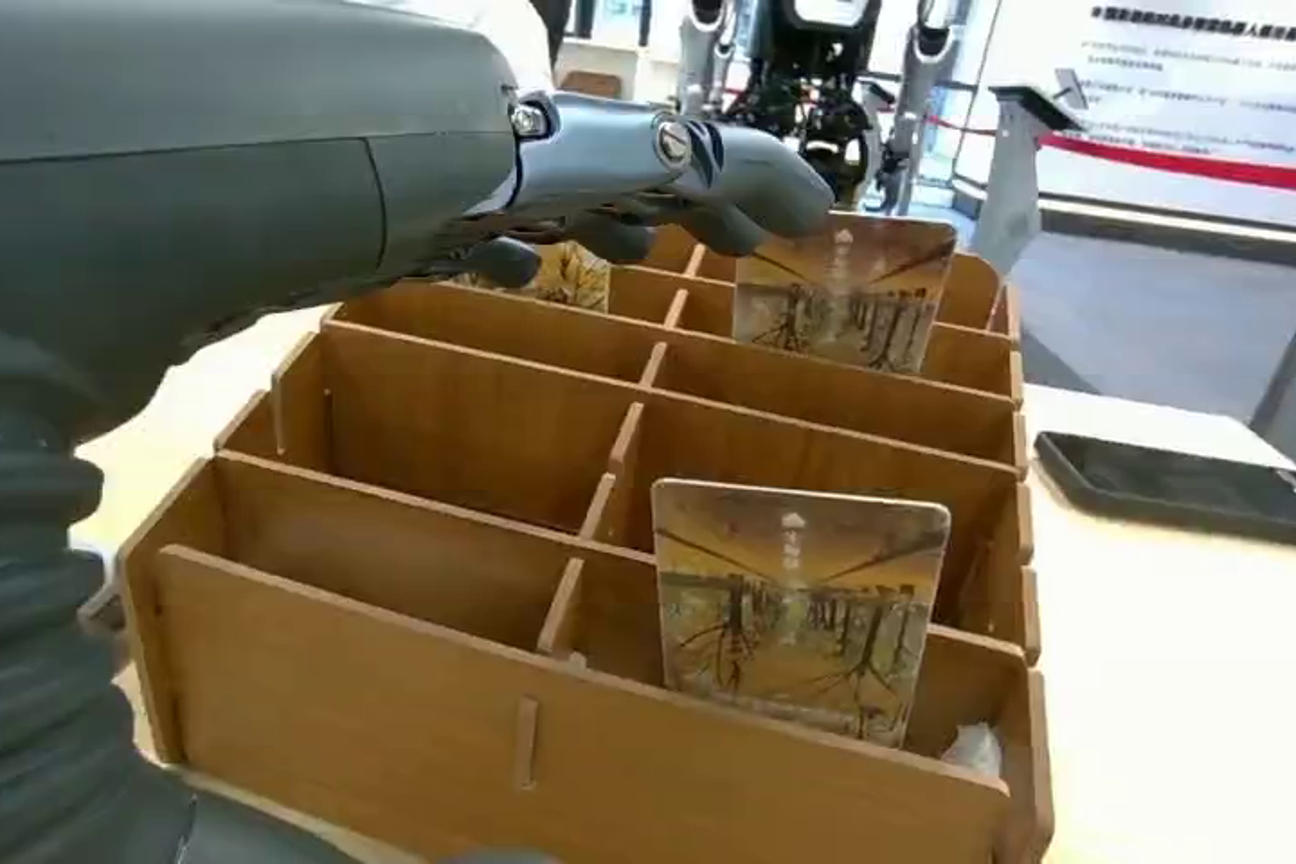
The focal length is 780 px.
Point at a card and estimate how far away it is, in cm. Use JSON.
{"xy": [798, 571], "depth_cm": 14.5}
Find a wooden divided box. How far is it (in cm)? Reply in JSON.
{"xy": [389, 585], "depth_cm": 19.0}
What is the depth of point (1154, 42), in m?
5.08
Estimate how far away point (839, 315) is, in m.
0.20
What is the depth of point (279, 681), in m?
0.18
